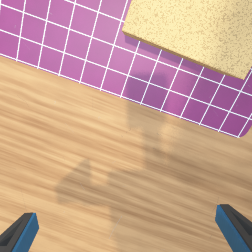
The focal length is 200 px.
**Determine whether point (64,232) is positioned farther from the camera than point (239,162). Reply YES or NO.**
YES

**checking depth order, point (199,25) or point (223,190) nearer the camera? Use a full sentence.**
In this photo, of point (199,25) and point (223,190), the one closer to the camera is point (199,25).

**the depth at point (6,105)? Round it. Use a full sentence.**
The depth of point (6,105) is 24 centimeters.

